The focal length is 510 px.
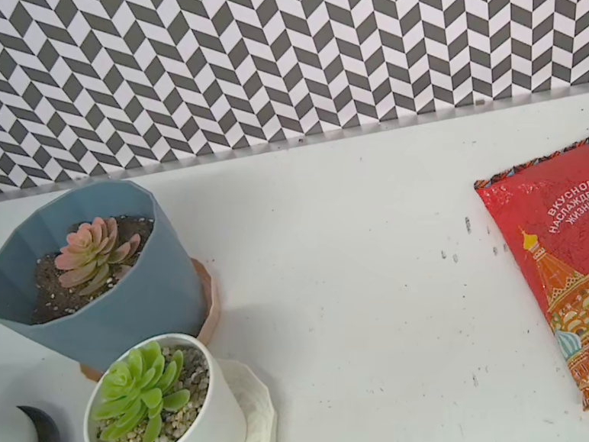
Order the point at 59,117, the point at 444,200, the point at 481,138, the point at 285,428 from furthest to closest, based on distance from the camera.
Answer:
the point at 59,117
the point at 481,138
the point at 444,200
the point at 285,428

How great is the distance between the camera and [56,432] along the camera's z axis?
1.657 feet

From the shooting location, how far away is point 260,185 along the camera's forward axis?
630mm

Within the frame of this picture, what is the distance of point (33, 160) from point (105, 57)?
0.199 meters

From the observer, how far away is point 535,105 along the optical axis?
567mm

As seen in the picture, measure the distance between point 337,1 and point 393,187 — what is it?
7.71 inches

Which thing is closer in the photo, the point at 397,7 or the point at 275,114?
the point at 397,7

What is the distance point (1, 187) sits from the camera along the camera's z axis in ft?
2.613

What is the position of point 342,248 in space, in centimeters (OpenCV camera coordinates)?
(5.7, 2.7, 53.3)

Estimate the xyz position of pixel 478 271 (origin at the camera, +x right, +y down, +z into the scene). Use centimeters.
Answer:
(17.9, 4.5, 46.3)

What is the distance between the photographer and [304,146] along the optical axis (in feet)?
2.187

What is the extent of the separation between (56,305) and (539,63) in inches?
21.71

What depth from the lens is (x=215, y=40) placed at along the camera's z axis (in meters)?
0.602

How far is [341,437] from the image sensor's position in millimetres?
417

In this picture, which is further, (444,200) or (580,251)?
(444,200)

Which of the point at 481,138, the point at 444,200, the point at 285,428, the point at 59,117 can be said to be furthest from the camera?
the point at 59,117

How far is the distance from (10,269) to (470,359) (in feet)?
1.290

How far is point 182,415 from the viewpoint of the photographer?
0.385 m

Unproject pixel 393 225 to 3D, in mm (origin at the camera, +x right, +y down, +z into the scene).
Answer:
(110, 5, 531)

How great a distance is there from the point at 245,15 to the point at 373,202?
234mm

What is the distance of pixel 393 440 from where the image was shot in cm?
40.1

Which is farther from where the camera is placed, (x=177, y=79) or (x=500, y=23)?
(x=177, y=79)

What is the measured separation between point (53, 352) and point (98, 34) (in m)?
0.315
